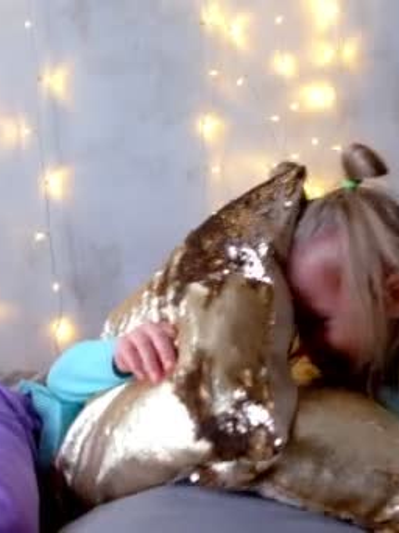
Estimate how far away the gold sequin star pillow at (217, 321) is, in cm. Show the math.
Opposite edges: (286, 161), (172, 482)
True span ≈ 35.5 cm
Span in the image = √((286 - 172)² + (482 - 161)²) = 341 px
Focal length ≈ 1020 px
Distance from the camera = focal length × true span / span in the image = 1020 × 35.5 / 341 = 106.2 cm
